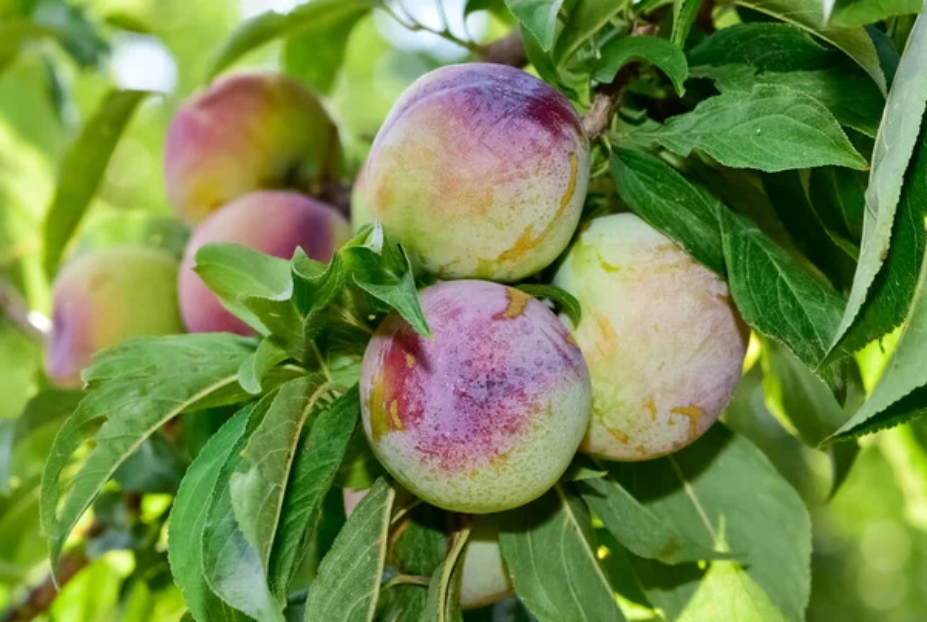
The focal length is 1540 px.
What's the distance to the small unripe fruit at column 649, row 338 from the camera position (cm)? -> approximately 31.2 cm
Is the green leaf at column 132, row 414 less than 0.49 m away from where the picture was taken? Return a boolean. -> true
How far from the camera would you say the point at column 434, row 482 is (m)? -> approximately 0.295 m
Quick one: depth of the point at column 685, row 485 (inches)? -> approximately 14.3 in
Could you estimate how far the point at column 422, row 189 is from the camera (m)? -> approximately 0.306 m
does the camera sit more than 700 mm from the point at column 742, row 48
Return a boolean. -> false
